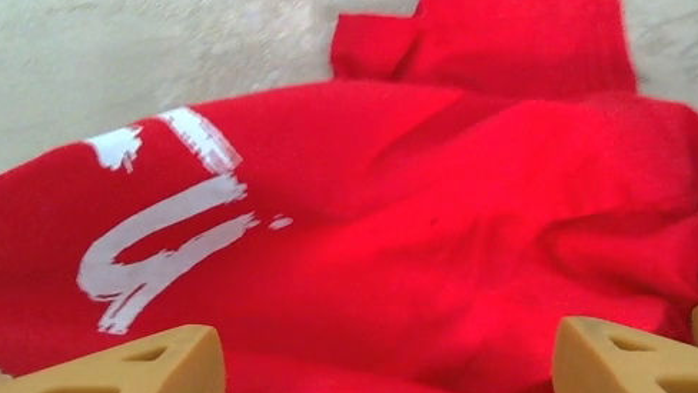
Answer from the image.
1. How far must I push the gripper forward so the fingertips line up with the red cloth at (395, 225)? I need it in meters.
0.130
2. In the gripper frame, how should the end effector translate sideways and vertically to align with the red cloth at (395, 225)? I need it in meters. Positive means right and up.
0.005, -0.065
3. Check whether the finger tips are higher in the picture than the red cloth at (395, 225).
no
